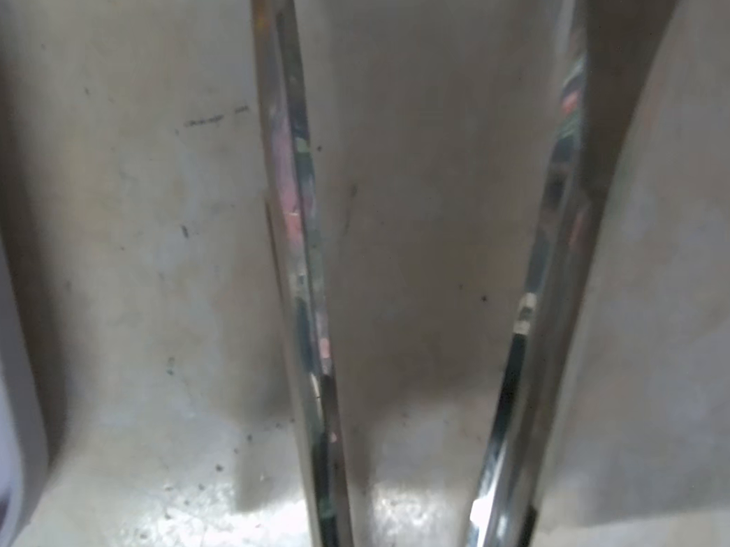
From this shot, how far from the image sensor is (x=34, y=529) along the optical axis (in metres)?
0.109

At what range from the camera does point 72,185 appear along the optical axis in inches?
3.75

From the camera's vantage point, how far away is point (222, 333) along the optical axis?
9.9 cm

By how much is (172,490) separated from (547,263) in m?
0.095

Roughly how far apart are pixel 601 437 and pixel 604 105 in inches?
2.48

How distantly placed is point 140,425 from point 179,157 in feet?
0.182

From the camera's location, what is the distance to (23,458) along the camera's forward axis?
0.300 feet

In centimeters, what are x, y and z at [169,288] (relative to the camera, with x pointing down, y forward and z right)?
(0.3, 9.8, -4.0)

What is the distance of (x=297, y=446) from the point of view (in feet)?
0.335

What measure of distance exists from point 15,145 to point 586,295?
0.116 meters

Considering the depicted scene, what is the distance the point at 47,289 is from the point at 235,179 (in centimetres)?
4.6

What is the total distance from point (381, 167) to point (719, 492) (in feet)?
0.325

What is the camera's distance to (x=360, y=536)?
105 mm

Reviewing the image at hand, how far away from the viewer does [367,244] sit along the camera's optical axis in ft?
0.309

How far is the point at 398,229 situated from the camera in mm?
93

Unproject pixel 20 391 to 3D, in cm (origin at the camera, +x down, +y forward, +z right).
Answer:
(2.2, 9.2, -6.8)

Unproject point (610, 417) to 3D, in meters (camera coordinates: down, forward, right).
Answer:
(0.029, 0.097, 0.053)

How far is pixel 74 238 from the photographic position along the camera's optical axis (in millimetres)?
97
